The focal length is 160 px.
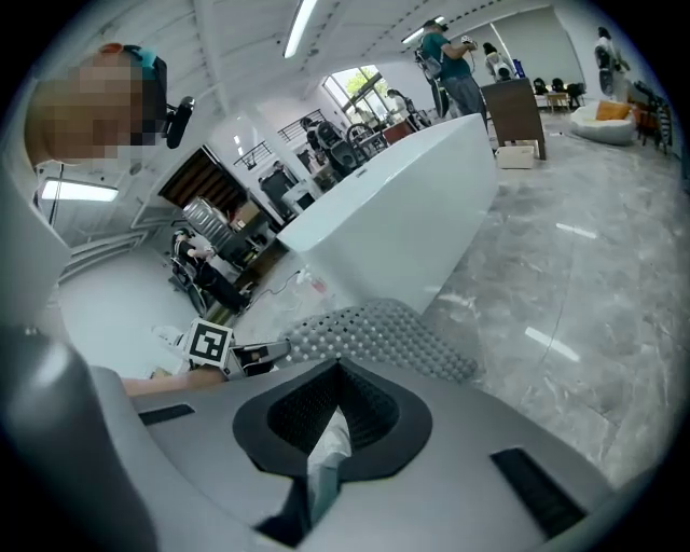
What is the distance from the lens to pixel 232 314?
8.232 ft

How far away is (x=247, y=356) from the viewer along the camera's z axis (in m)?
0.250

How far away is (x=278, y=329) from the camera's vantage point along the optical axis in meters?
1.348

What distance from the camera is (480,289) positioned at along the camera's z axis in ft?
1.967

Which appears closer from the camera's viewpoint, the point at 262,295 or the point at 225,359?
the point at 225,359

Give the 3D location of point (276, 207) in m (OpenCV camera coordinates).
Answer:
(-1.372, -1.400, 3.083)

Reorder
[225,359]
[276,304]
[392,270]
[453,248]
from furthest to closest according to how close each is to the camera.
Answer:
[276,304] → [453,248] → [392,270] → [225,359]

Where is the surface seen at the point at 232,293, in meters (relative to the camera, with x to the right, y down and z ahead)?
(-1.567, 0.262, 2.041)

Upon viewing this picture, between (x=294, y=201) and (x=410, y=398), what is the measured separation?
2.944 metres

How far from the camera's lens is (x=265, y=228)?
3056 mm

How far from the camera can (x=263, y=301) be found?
6.579 feet

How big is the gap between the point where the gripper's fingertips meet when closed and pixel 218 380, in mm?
239

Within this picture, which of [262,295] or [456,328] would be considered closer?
[456,328]

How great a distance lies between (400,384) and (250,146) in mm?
4511

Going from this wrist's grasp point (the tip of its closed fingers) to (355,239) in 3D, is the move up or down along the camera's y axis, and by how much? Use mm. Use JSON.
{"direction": "up", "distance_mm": 148}

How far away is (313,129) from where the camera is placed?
198.9 centimetres

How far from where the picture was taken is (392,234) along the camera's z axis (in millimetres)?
485

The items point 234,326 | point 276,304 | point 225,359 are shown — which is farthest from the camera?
point 234,326

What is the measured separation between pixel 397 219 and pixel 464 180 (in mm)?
513

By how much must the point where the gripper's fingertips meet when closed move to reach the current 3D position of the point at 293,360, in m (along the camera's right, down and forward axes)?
(-0.097, 0.127, 0.206)

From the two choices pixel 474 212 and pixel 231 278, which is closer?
pixel 474 212

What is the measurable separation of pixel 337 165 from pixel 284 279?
202.7 centimetres

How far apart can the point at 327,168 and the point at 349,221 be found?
291.4 cm

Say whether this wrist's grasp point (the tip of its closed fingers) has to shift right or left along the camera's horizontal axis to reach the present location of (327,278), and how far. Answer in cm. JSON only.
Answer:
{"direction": "left", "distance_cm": 4.2}

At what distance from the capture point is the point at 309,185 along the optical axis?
2597 mm

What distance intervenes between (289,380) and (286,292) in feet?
5.885

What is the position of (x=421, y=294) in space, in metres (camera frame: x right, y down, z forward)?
(0.333, 0.084, 0.655)
